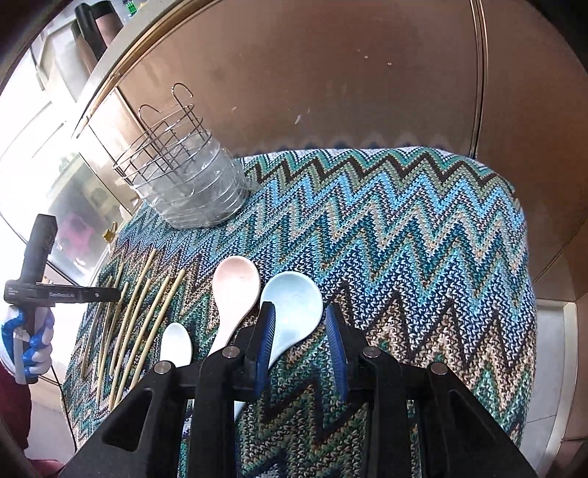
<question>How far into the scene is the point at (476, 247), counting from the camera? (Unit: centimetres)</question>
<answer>approx. 13.7 cm</answer>
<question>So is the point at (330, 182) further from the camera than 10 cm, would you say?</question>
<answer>yes</answer>
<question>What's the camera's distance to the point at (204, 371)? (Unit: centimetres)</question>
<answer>approx. 6.4 cm</answer>
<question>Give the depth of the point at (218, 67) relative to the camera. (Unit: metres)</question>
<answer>approx. 0.214 m</answer>
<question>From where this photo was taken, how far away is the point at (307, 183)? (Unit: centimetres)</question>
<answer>approx. 24.7 cm</answer>
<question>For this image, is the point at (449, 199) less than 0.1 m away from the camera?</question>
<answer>no</answer>
